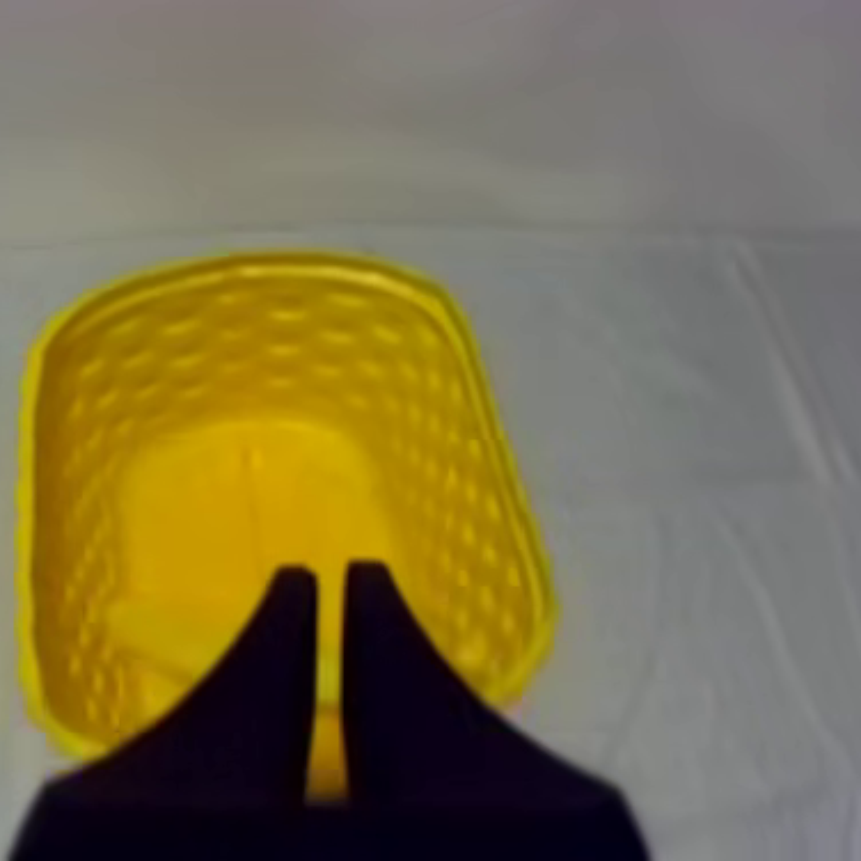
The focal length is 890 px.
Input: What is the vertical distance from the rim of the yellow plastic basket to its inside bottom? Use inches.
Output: 4.2 inches
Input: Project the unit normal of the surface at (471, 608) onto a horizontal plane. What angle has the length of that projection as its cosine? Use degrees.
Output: 16°
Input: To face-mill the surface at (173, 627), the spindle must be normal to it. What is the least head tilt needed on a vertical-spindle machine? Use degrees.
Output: 36°
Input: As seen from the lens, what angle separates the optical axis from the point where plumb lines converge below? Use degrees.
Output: 35°
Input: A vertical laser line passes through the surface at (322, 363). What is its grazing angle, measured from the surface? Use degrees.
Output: 9°
